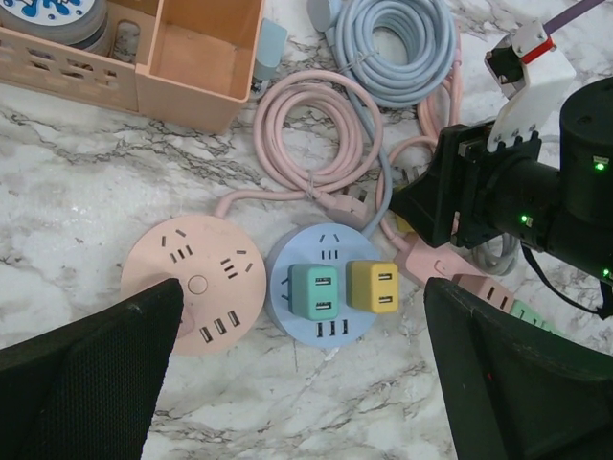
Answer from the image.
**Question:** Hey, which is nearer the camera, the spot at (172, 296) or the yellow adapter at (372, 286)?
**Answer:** The spot at (172, 296).

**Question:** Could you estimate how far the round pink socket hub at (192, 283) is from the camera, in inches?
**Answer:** 12.6 inches.

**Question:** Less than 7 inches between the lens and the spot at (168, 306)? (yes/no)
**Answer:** Yes.

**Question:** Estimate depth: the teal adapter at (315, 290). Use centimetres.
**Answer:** 30.3 centimetres.

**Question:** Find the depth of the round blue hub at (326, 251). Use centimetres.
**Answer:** 35.6 centimetres.

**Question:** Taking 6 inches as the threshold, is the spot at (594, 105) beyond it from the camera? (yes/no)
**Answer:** Yes.

